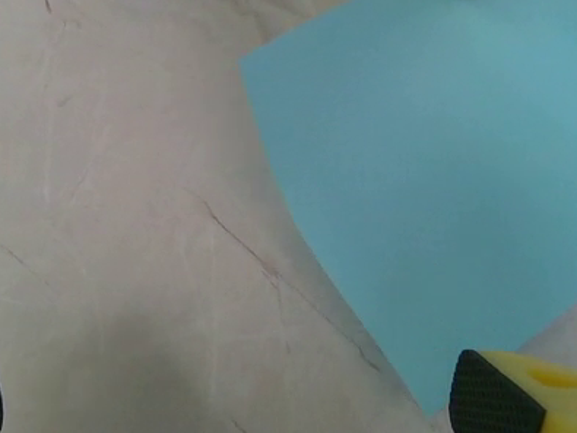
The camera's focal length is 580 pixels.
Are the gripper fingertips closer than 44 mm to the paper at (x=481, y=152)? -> No
